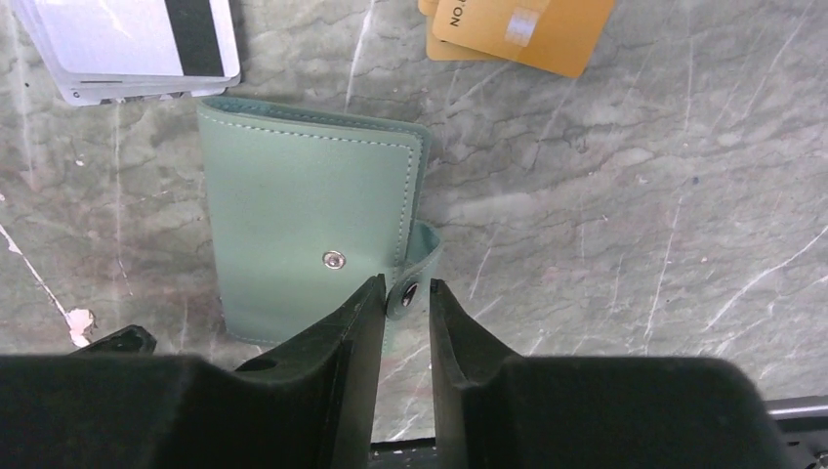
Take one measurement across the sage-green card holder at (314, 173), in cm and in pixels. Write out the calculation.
True size: about 7.7 cm
Opposite edges: (211, 224), (417, 200)
Apparent size = sqrt((417 - 211)^2 + (224 - 200)^2) = 207 px
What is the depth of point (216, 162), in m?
0.142
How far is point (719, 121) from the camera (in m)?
0.165
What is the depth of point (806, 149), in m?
0.175
